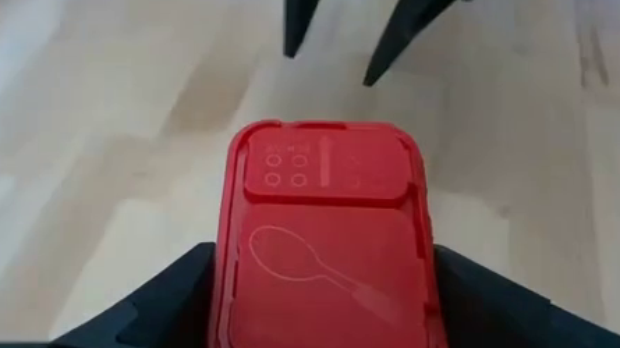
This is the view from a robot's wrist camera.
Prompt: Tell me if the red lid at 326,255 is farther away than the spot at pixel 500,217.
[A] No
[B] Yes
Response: [A]

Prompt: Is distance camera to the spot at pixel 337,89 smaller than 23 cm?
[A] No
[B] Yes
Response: [A]

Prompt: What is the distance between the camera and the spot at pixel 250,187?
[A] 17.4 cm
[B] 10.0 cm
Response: [B]

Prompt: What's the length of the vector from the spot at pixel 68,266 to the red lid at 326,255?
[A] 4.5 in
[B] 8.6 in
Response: [B]

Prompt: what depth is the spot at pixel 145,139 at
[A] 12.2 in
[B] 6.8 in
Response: [A]

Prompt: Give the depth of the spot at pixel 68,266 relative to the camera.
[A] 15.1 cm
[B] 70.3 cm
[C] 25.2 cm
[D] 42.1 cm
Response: [C]

